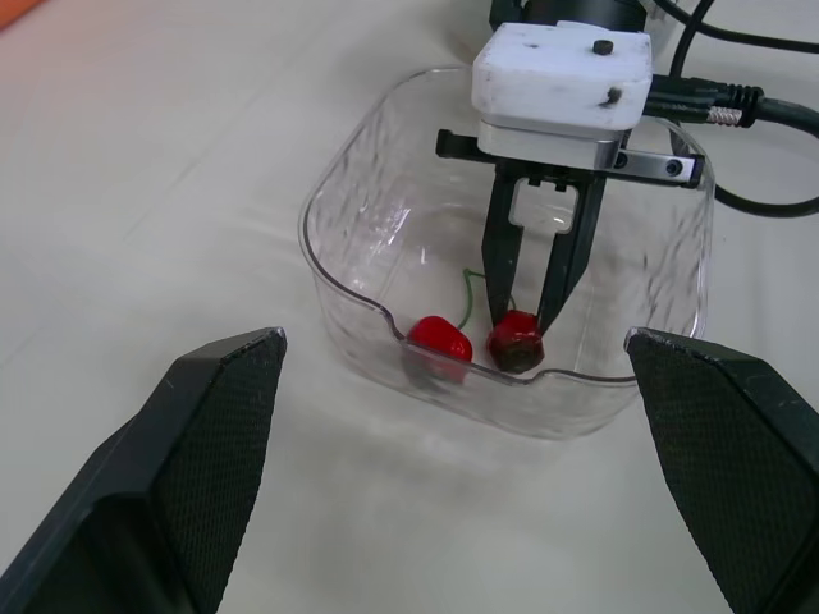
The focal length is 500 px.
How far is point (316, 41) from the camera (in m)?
0.385
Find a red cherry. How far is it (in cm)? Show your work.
Position in the image: (516, 339)
Edge pixels: (488, 351), (540, 333)
Apparent size = sqrt((540 - 488)^2 + (351 - 333)^2) = 55 px
True size: about 2.5 cm
Distance from the camera = focal length * true size / apparent size = 500 * 2.5 / 55 = 22.7 cm
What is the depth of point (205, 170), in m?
0.304
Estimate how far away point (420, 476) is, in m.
0.209
